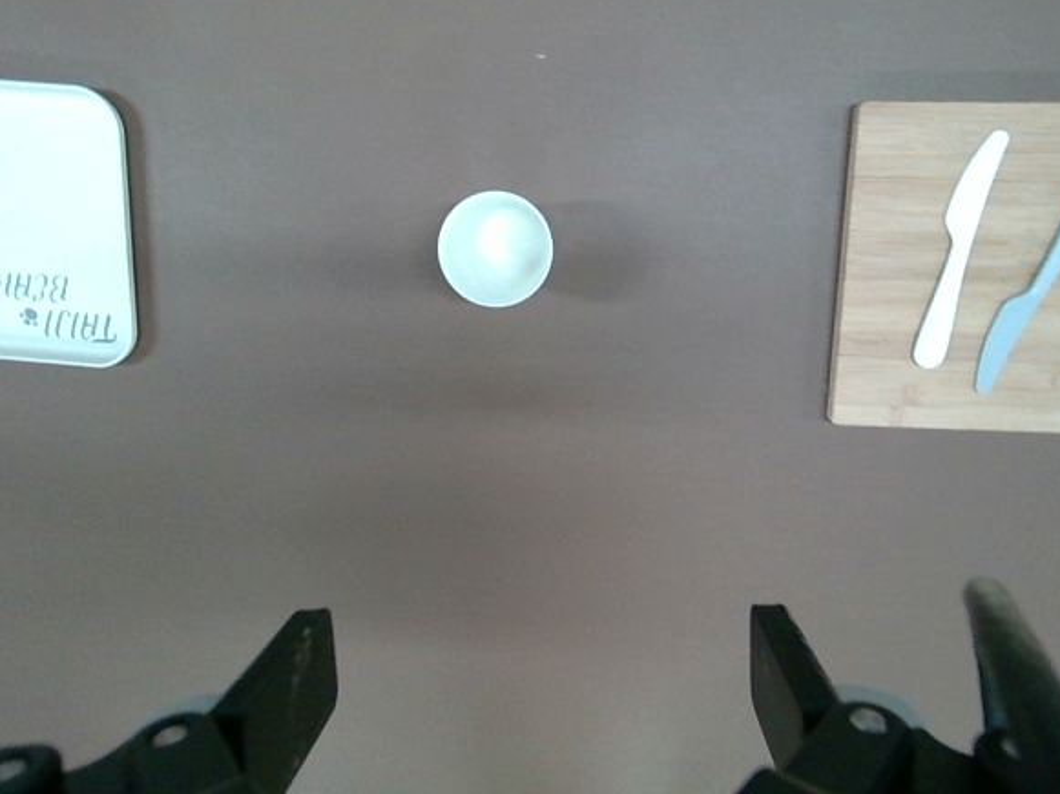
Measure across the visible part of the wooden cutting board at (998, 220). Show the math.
Actual span ≈ 23.7 cm
Edge pixels: (997, 428), (1000, 105)
Span in the image = √((1000 − 997)² + (428 − 105)²) = 323 px
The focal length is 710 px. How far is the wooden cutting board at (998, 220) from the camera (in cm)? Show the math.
Distance = focal length × actual span ÷ span in the image = 710 × 23.7 ÷ 323 = 52.1 cm
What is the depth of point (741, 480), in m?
0.572
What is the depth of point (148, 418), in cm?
59.6
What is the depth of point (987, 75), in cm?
49.6
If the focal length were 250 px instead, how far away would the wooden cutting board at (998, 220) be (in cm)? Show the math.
Distance = focal length × actual span ÷ span in the image = 250 × 23.7 ÷ 323 = 18.3 cm
